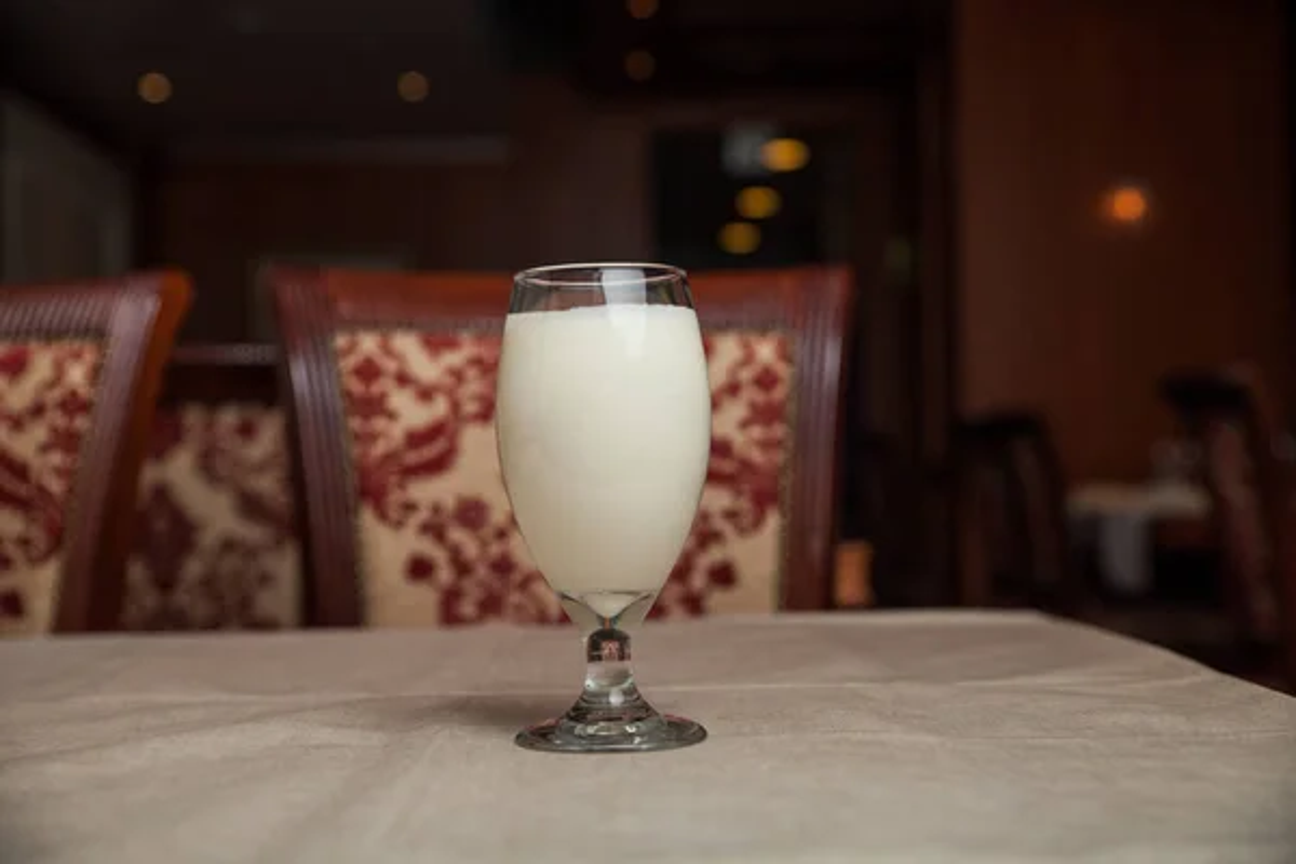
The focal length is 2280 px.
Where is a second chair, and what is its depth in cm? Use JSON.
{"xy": [443, 454], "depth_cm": 193.0}
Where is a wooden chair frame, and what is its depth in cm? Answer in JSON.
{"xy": [484, 312], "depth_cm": 196.0}
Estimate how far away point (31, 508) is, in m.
1.858
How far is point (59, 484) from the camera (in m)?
1.860
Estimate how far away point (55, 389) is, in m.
1.883
